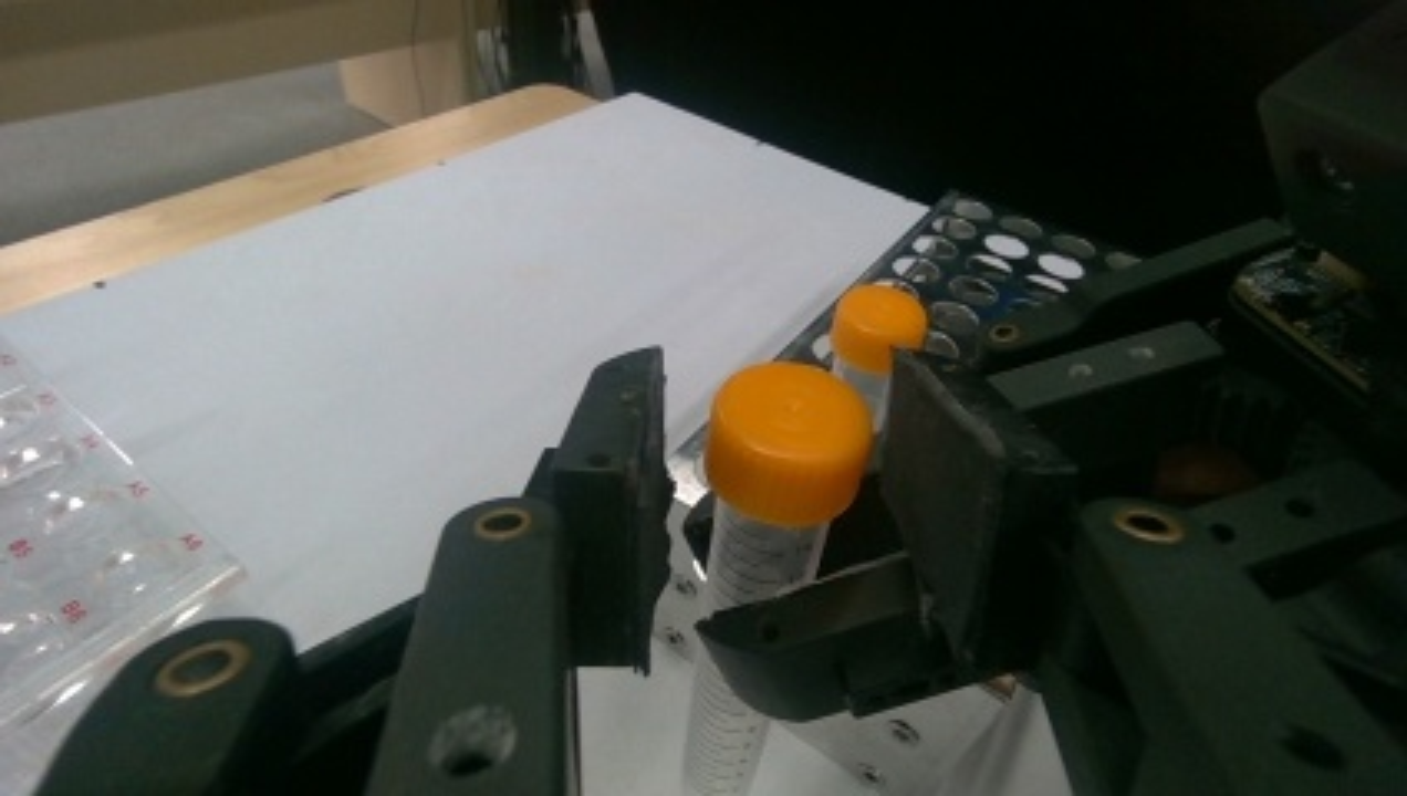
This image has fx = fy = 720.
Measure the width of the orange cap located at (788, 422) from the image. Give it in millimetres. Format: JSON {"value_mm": 21}
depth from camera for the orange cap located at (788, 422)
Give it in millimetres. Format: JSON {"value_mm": 92}
